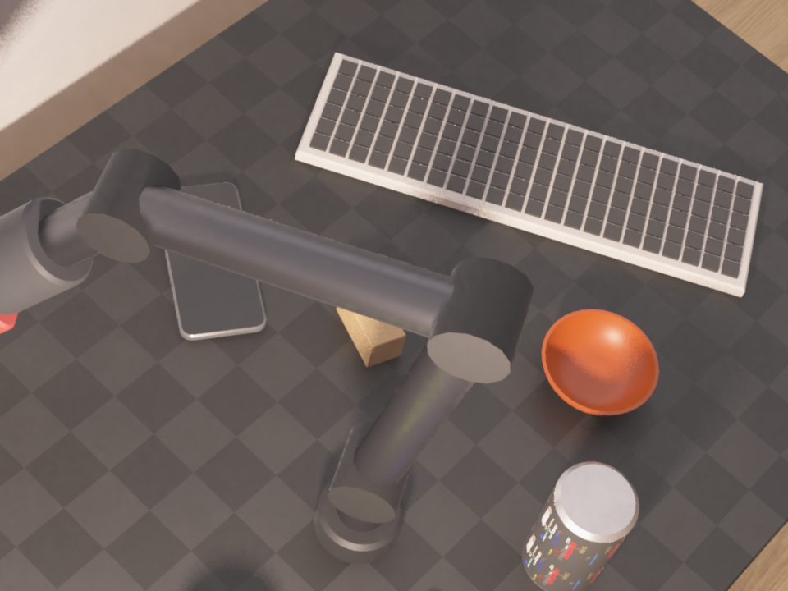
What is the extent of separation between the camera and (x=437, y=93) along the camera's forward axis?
147.3 centimetres

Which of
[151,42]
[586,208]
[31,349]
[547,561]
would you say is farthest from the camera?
[151,42]

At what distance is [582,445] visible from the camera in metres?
1.316

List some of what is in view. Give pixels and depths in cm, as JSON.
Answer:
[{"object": "can", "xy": [579, 527], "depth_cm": 114.0}, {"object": "keyboard", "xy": [533, 173], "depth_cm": 144.3}]

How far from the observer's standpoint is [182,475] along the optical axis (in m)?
1.248

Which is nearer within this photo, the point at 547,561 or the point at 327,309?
the point at 547,561

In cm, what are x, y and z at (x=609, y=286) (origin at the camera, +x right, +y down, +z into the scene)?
(19.8, -0.8, 140.5)

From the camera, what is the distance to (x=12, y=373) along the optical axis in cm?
127.4

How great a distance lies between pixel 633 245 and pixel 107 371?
49.2 cm

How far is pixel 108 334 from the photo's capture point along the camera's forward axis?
130.5cm

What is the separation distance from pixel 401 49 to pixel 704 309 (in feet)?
1.295

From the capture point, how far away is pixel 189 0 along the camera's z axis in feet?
5.065

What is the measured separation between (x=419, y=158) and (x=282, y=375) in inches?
10.24

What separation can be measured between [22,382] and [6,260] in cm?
22.8

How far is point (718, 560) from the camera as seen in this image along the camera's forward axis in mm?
1278

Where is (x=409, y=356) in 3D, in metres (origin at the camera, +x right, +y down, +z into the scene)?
(0.013, 0.053, 1.336)

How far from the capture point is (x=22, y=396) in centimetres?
126.4

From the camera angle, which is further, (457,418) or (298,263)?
(457,418)
